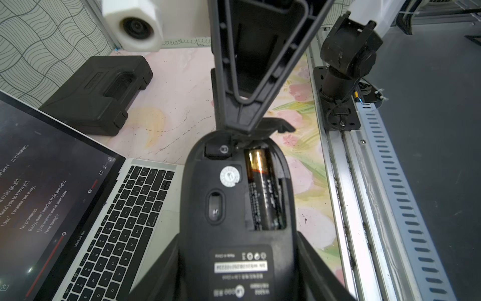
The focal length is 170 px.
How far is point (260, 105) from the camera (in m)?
0.08
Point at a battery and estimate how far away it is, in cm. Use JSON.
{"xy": [263, 187], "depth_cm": 8.5}
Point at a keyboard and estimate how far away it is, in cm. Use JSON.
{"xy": [104, 276], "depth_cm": 26.1}
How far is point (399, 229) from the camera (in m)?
0.26
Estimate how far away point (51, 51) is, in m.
0.50
